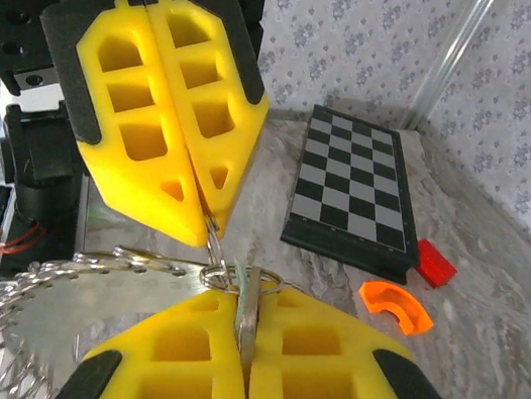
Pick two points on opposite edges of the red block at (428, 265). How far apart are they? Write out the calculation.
True size ≈ 3.9 cm
Opposite edges: (420, 274), (440, 254)
Size in pixels = √((440 - 420)² + (274 - 254)²) = 28 px
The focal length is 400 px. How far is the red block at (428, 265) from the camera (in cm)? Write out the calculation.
Distance = focal length · true size / size in pixels = 400 · 3.9 / 28 = 55.7 cm
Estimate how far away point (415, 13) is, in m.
0.79
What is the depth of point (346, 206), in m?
0.56
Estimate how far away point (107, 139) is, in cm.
9.6
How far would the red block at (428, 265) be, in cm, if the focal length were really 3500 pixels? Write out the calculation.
Distance = focal length · true size / size in pixels = 3500 · 3.9 / 28 = 487.5 cm
